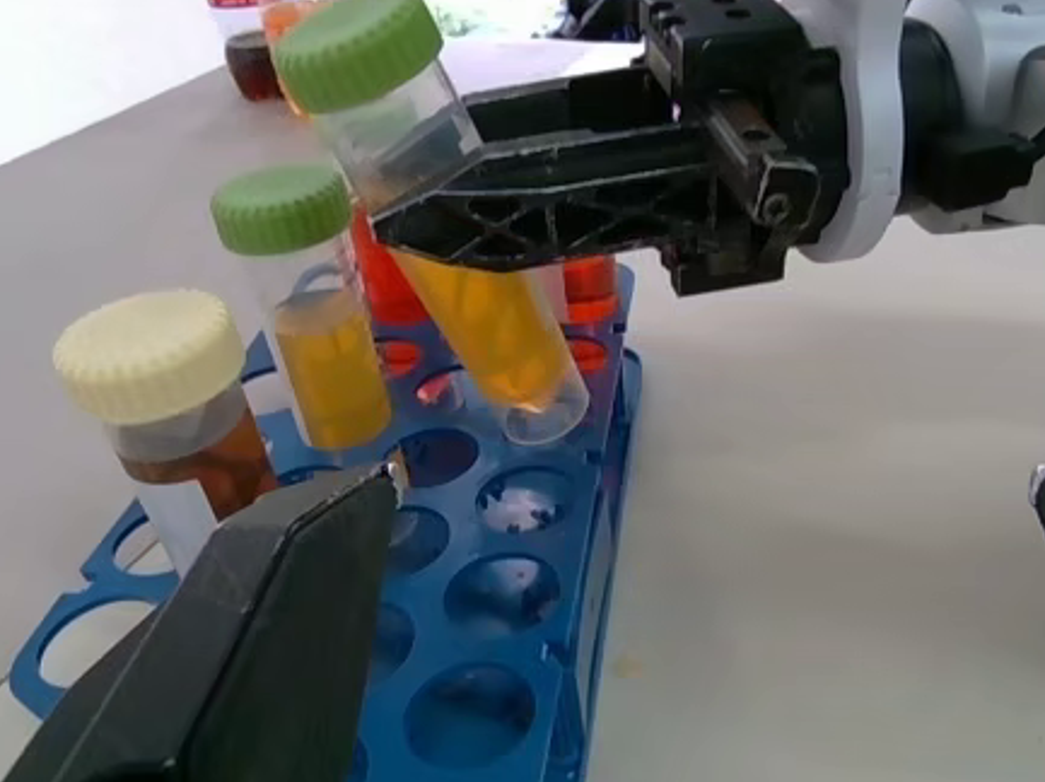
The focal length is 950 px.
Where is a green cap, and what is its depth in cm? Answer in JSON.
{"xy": [370, 37], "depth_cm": 18.9}
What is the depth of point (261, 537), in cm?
7.5
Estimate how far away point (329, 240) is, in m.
0.240
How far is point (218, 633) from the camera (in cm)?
6.5
